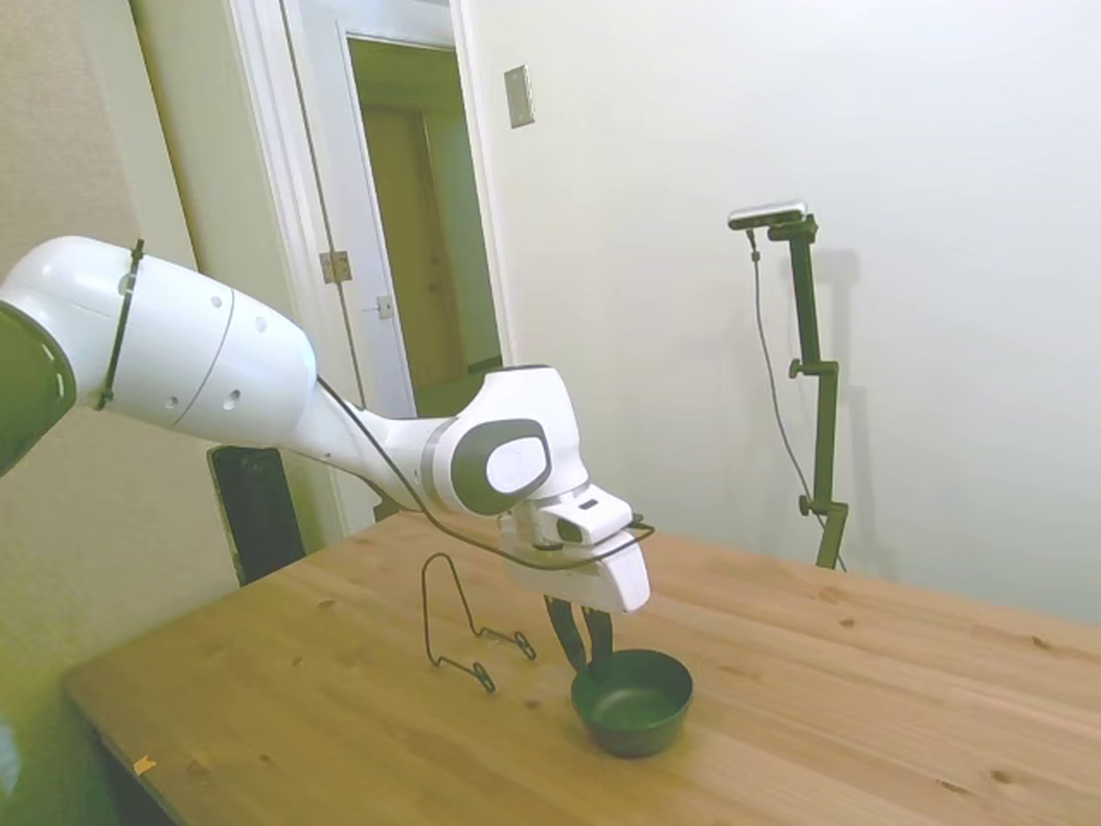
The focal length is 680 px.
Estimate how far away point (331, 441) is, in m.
0.619
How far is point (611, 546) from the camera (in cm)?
64.6
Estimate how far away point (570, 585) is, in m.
0.705
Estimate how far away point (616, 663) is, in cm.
72.1
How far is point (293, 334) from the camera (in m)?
0.487
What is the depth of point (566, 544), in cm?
67.1
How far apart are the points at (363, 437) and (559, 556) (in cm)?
23.4
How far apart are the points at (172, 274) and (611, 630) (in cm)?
51.6
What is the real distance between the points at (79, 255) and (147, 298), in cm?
4.2
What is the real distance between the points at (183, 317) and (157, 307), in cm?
1.5
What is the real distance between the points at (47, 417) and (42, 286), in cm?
8.0
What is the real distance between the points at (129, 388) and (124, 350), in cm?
2.6
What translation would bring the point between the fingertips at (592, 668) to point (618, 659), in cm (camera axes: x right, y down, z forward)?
2.6, -1.9, -2.6
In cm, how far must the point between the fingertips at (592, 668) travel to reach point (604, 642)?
6.4
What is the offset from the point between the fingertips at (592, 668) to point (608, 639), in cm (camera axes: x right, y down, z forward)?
1.3, -4.7, -4.3
